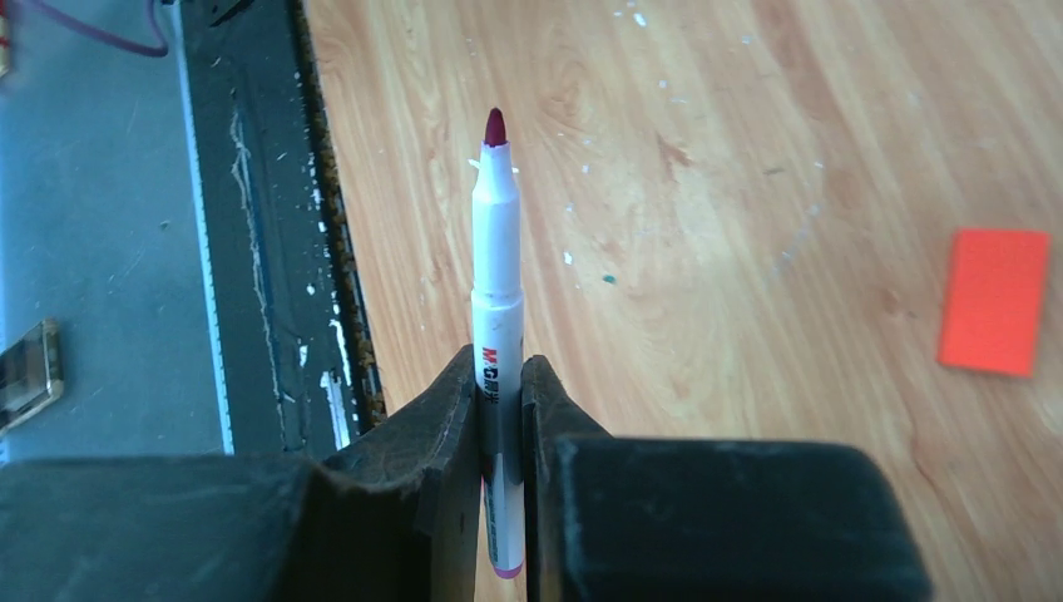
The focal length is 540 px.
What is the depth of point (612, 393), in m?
0.260
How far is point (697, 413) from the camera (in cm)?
24.1
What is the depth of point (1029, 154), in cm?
19.6
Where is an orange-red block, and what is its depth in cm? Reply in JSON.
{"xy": [998, 272], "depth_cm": 18.7}
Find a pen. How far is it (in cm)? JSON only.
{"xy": [497, 195], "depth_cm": 9.5}
